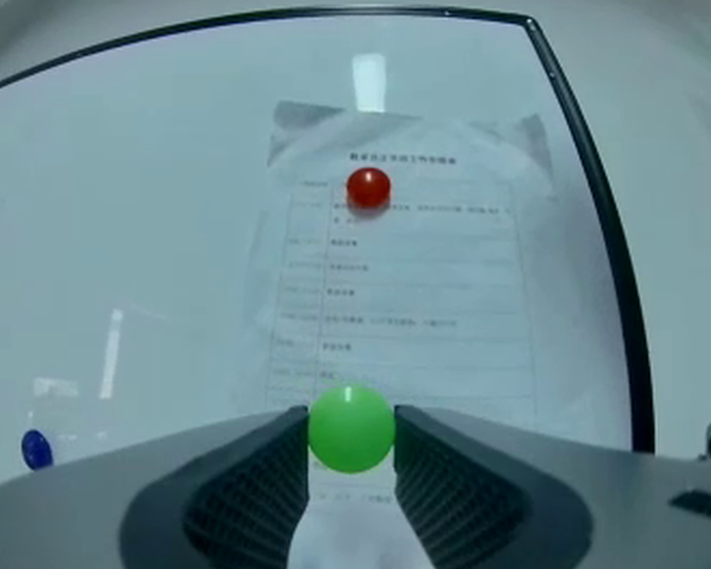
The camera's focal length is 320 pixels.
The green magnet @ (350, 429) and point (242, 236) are 14.6 centimeters apart.
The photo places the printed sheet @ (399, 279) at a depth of 19.6 centimeters.
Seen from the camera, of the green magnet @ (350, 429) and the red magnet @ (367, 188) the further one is the red magnet.
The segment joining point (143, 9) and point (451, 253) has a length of 150.6 centimeters.
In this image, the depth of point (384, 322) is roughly 18.9 centimeters.
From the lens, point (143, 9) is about 85.3 centimeters away.
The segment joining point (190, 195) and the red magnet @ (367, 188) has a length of 13.0 centimeters.
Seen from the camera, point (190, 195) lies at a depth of 21.6 centimeters.
